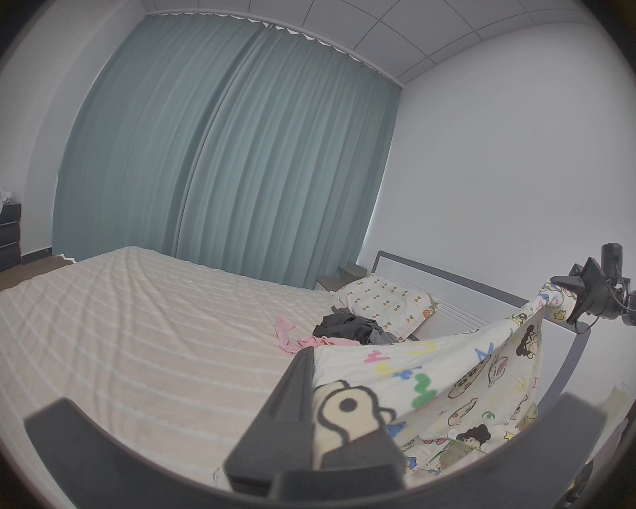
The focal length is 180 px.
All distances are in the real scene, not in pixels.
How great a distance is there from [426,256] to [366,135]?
1361mm

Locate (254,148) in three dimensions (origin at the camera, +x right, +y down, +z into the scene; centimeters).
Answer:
(-52.4, -87.6, 132.1)

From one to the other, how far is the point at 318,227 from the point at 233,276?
0.844 metres

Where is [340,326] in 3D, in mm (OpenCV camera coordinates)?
(95, 300, 724)

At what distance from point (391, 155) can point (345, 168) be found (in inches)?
21.87

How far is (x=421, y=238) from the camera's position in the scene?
1.148 meters

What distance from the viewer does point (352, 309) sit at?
1.128 metres

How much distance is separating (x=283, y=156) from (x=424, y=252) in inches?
52.15

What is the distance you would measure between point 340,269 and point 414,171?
3.777 feet

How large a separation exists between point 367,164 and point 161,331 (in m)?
1.986

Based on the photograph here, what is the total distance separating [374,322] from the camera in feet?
2.871

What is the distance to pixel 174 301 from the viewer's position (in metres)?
0.644

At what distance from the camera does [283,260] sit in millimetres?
1580

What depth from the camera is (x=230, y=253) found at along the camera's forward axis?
142.1 cm

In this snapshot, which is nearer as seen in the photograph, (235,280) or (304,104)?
(235,280)

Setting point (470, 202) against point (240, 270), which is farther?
point (240, 270)

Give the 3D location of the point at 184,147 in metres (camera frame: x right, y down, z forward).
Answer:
(-1.059, -0.857, 1.102)

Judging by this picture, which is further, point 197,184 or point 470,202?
point 197,184

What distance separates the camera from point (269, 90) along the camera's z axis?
122.4cm

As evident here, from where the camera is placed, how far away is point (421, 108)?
1.310 meters

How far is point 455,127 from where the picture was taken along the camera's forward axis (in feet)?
3.135

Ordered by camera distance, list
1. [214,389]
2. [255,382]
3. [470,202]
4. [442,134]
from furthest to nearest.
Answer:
[442,134] > [470,202] > [255,382] > [214,389]

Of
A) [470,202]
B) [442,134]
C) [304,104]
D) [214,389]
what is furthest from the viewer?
[304,104]
